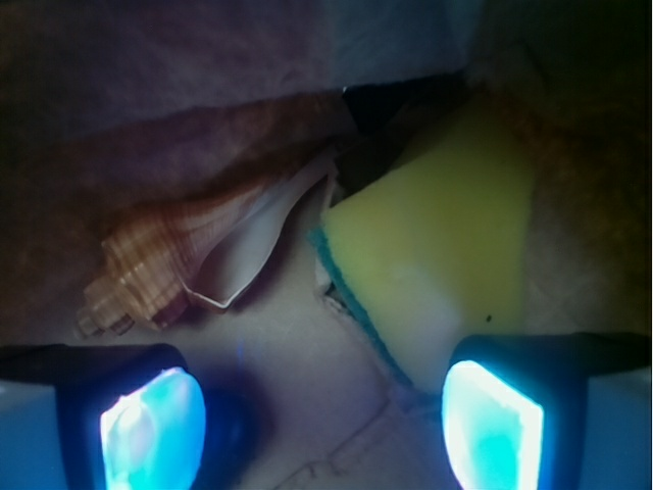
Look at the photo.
What is the distance between the yellow wedge-shaped block near (438, 246) and the seashell near (193, 254), measured point to point?

6.0 cm

Need depth of the surface at (343, 114) from the camera.

10.3 cm

What is the depth value of the seashell near (193, 254)?

8.4 cm

Camera-to-yellow wedge-shaped block near (438, 246) range?

8.1 cm

